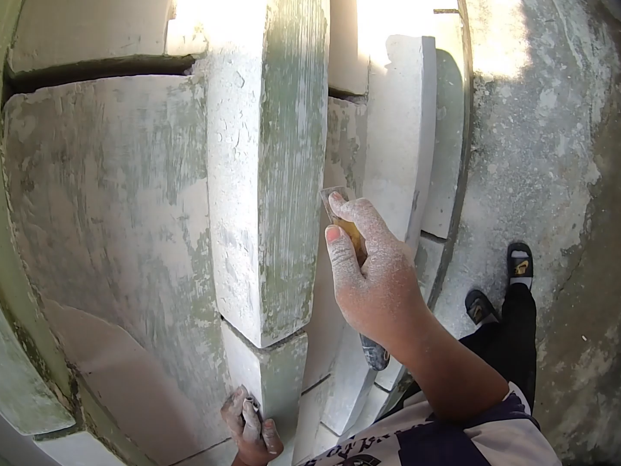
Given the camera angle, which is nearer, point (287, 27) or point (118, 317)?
point (287, 27)

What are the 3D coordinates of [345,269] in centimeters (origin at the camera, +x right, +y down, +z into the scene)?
(2.9, 3.0, 21.5)

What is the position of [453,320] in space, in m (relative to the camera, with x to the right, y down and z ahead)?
(0.689, 0.405, 1.084)

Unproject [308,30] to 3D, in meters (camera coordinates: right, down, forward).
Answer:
(0.003, -0.169, 0.175)

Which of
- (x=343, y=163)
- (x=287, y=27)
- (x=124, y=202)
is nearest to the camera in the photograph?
(x=287, y=27)

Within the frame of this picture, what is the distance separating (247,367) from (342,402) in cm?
46.1

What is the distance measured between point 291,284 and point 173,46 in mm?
257

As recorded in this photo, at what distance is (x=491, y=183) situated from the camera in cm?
88.0

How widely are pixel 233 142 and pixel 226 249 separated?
10.4cm

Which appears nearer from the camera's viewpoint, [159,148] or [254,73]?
[254,73]

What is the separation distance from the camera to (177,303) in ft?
0.84

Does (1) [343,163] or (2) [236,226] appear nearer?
(2) [236,226]

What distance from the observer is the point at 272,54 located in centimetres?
16.2

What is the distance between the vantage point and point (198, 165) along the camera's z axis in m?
0.23

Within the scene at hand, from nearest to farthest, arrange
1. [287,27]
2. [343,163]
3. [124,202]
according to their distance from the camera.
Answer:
[287,27]
[124,202]
[343,163]

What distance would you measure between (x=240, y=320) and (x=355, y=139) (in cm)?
31.4

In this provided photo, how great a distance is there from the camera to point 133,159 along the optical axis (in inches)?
7.28

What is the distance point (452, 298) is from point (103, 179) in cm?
128.8

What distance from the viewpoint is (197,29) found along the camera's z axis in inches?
7.10

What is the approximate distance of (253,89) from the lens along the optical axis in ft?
0.56

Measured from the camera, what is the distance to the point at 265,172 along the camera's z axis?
19.2 centimetres

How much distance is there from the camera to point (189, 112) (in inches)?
8.22

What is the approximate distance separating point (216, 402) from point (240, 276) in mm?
263
